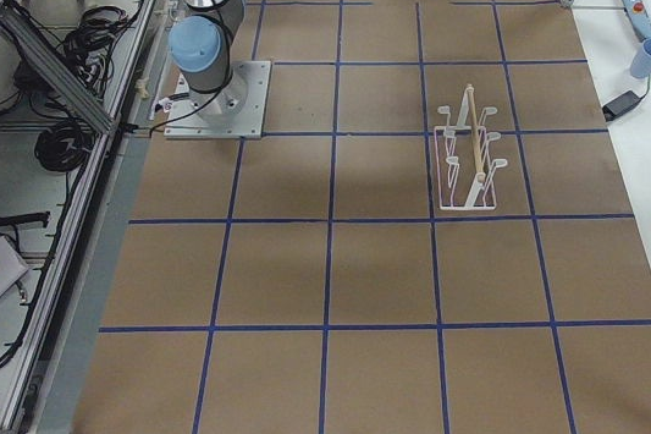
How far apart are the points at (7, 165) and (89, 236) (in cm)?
45.0
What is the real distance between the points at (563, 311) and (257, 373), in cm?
64.7
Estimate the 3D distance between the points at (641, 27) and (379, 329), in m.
1.227
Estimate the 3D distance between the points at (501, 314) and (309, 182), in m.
0.530
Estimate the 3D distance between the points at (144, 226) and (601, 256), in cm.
105.1
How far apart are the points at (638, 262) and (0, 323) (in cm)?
200.7
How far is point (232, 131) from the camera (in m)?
1.175
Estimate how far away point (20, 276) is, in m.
1.619
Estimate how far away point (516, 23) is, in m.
1.369
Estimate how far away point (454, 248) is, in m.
1.025
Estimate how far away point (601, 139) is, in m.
1.162
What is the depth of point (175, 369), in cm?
90.8
